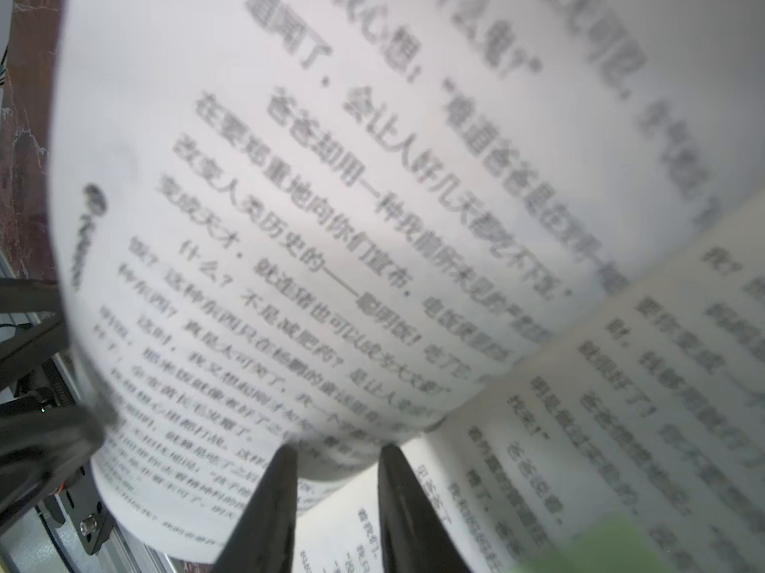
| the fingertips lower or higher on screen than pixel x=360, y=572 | higher |
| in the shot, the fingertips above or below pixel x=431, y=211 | below |
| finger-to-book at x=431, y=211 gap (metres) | 0.073 |
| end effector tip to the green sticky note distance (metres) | 0.073 |
